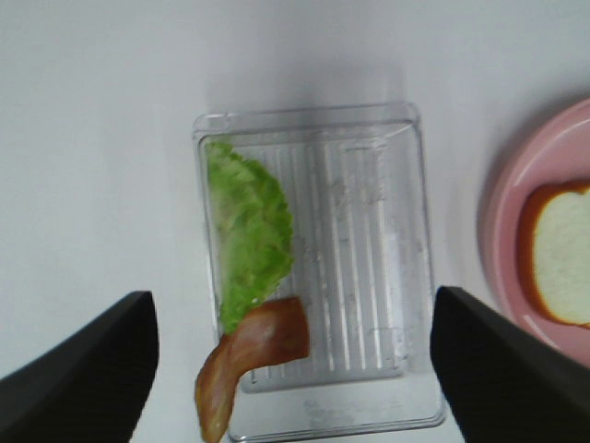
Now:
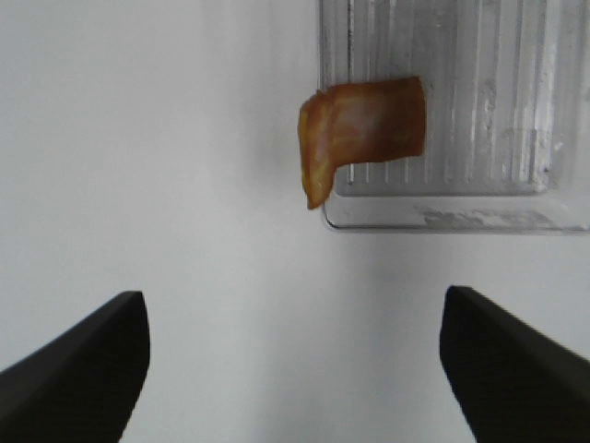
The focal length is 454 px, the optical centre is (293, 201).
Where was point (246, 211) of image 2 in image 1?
[168, 414]
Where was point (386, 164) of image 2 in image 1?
[281, 365]
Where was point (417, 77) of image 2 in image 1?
[297, 297]
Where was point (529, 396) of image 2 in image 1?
on the gripper
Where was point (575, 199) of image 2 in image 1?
[429, 379]
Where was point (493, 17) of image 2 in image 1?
[349, 250]
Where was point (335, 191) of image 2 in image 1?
[242, 390]
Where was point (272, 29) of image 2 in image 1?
[183, 267]
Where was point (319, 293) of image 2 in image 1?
out of view
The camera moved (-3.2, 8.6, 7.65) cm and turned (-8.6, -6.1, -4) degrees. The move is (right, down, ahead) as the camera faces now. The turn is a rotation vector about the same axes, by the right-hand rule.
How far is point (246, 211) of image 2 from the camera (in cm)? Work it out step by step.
Same point in image 1: (168, 414)
Lens distortion: small
Corrected for the turn = (168, 414) rotated by (8.6, 6.1, 4) degrees = (213, 325)
Parallax in y = 325 - 211 = 114 px
Pixels from centre = 325 - 201 = 124 px
Depth = (focal length × move down - pixels from centre × move ahead) / parallax = (454 × 8.6 - 124 × 7.65) / 114 = (3904.4 - 948.6) / 114 = 2955.8 / 114 = 25.9 cm
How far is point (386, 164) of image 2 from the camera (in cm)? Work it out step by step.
Same point in image 1: (281, 365)
Lens distortion: small
Corrected for the turn = (281, 365) rotated by (8.6, 6.1, 4) degrees = (320, 292)
Parallax in y = 292 - 164 = 128 px
Pixels from centre = 292 - 201 = 91 px
Depth = (focal length × move down - pixels from centre × move ahead) / parallax = (454 × 8.6 - 91 × 7.65) / 128 = (3904.4 - 696.15) / 128 = 3208.25 / 128 = 25.1 cm
